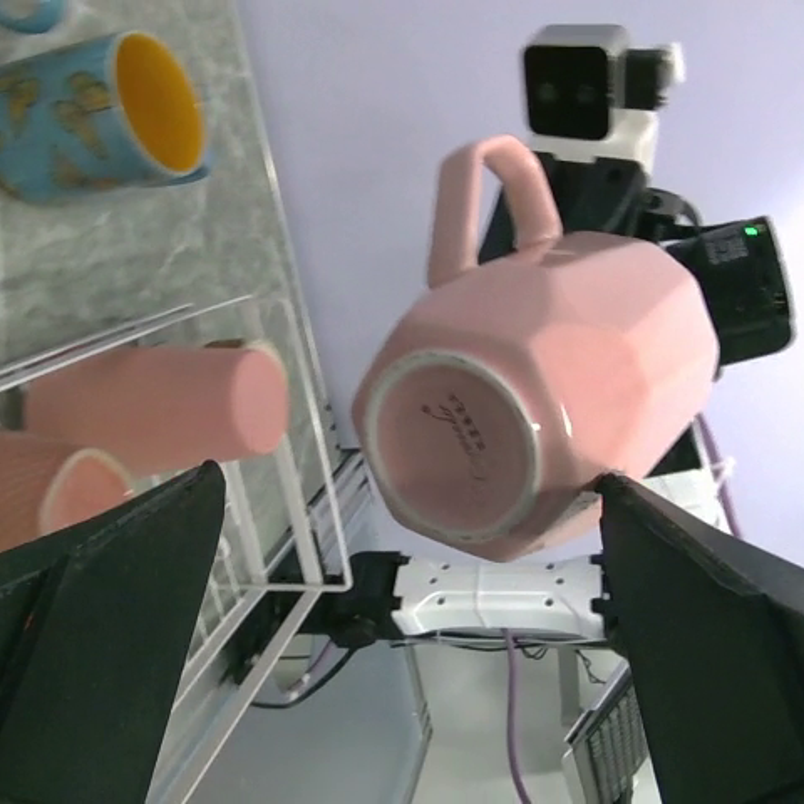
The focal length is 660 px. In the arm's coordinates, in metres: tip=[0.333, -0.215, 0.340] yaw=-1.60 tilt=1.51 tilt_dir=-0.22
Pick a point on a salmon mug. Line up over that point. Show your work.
Salmon mug: pixel (548, 367)
Spot straight below the gripper: (410, 484)
Error right in the image ≈ -0.012 m, ignoring height (the point only appears right of the landing spot because of the viewpoint)
Error up in the image ≈ 0.019 m
Image right, in the arm's axes = (cos(yaw), sin(yaw)) = (cos(-1.60), sin(-1.60)) = (-0.029, -1.000)
Image up, in the arm's axes = (-sin(yaw), cos(yaw)) = (1.000, -0.029)
Move = error right * image right + error up * image up = -0.012 * (-0.029, -1.000) + 0.019 * (1.000, -0.029) = (0.019, 0.011) m
New position = tip + move = (0.333, -0.215) + (0.019, 0.011) = (0.352, -0.204) m
Distance to move = sqrt(0.019^2 + 0.011^2) = 0.022 m
Lined up before the move (within 0.02 m)? 0.022 >= 0.02, so no
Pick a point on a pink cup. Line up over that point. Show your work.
Pink cup: pixel (168, 409)
Spot straight below the gripper: (410, 484)
Error right in the image ≈ 0.121 m, ignoring height (the point only appears left of the landing spot because of the viewpoint)
Error up in the image ≈ 0.108 m
Image right, in the arm's axes = (cos(yaw), sin(yaw)) = (cos(-1.60), sin(-1.60)) = (-0.029, -1.000)
Image up, in the arm's axes = (-sin(yaw), cos(yaw)) = (1.000, -0.029)
Move = error right * image right + error up * image up = 0.121 * (-0.029, -1.000) + 0.108 * (1.000, -0.029) = (0.104, -0.124) m
New position = tip + move = (0.333, -0.215) + (0.104, -0.124) = (0.437, -0.339) m
Distance to move = sqrt(0.104^2 + (-0.124)^2) = 0.162 m
Lined up before the move (within 0.02 m)? 0.162 >= 0.02, so no
